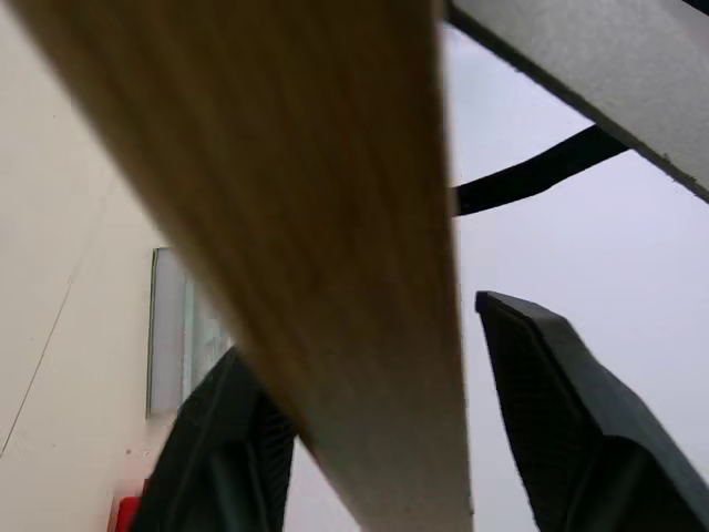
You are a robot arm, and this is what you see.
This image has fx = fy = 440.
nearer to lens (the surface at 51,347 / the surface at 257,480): the surface at 257,480
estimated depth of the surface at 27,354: 26.9 centimeters
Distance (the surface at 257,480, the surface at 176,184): 4.4 centimeters
